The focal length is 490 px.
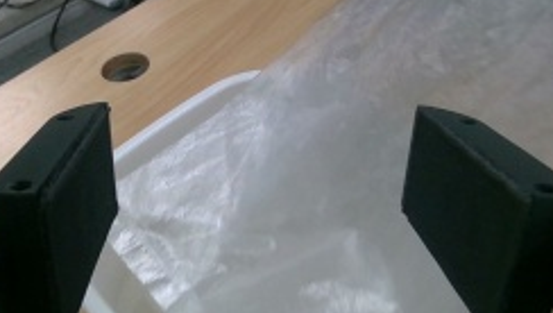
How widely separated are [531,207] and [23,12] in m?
2.051

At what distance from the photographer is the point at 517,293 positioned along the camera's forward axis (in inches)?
3.22

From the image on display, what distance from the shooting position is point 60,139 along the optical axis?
8.4 cm

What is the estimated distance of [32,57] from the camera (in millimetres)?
1597

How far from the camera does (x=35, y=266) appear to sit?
7.1 centimetres

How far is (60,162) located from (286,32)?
0.455 m

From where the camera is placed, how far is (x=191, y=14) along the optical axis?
0.546 meters

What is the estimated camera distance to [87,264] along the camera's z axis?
86mm

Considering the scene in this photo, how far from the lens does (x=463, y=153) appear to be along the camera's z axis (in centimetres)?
9.2

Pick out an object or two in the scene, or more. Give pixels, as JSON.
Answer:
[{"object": "plastic bag", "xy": [388, 223]}]

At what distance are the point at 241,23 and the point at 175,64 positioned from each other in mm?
93

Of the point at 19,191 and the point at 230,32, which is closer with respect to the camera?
the point at 19,191

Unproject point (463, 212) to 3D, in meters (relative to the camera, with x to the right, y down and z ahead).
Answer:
(0.033, 0.010, 0.092)

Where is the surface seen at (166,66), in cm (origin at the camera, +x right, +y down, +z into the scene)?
(-10.9, -8.9, 48.0)

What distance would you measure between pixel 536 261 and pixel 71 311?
2.93 inches

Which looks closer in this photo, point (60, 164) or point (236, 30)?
point (60, 164)

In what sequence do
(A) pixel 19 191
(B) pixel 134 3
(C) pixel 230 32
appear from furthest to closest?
(B) pixel 134 3 → (C) pixel 230 32 → (A) pixel 19 191

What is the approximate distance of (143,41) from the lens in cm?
51.4
